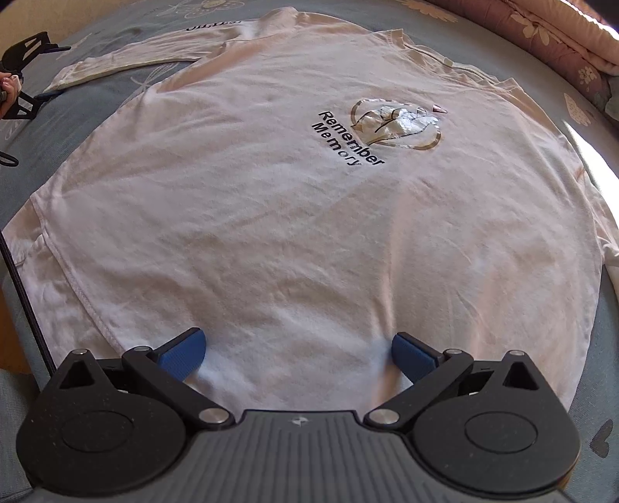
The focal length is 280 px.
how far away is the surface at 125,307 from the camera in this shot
About 5.9 inches.
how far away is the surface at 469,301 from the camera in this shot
About 5.8 inches.
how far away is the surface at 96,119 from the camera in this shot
About 9.1 inches.
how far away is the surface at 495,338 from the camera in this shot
About 5.5 inches.
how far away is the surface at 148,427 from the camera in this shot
About 1.9 inches.
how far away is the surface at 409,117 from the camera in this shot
About 8.4 inches.
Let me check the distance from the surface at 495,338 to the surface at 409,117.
About 7.5 inches.
